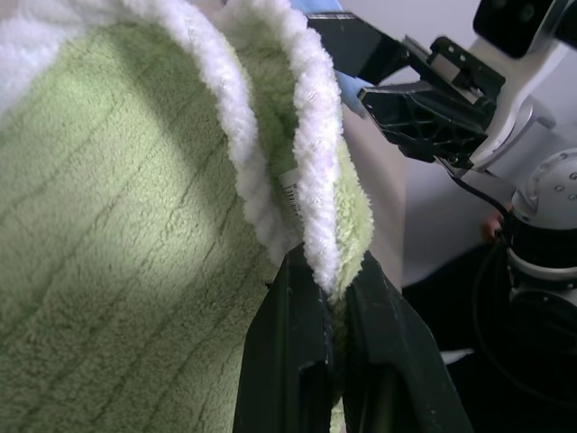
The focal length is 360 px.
In three-dimensional space, how far apart are pixel [63, 53] and pixel [380, 60]? Reply in plain English.
approx 16.4 centimeters

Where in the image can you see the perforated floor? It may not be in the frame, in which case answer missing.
missing

